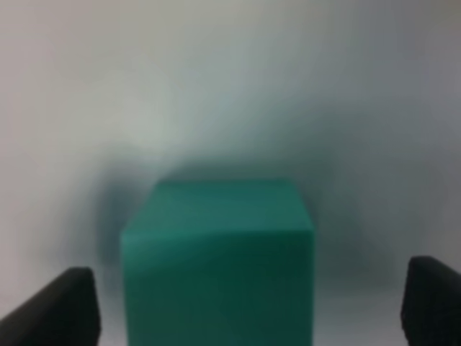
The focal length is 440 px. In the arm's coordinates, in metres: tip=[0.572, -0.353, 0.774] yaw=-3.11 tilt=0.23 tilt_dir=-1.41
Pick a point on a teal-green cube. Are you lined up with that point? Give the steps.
Teal-green cube: at (220, 260)
Going straight down, the gripper lands at: (241, 282)
Error right in the image ≈ -0.005 m
Error up in the image ≈ 0.013 m
Image right, in the arm's axes = (cos(yaw), sin(yaw)) = (cos(-3.11), sin(-3.11)) = (-1.000, -0.032)
Image up, in the arm's axes = (-sin(yaw), cos(yaw)) = (0.032, -1.000)
Move = error right × image right + error up × image up = -0.005 × (-1.000, -0.032) + 0.013 × (0.032, -1.000) = (0.005, -0.013) m
Target = tip + move = (0.572, -0.353) + (0.005, -0.013) = (0.577, -0.366) m
Distance to move = √(0.005² + (-0.013)²) = 0.014 m
Lined up (within 0.02 m)? 0.014 < 0.02, so yes
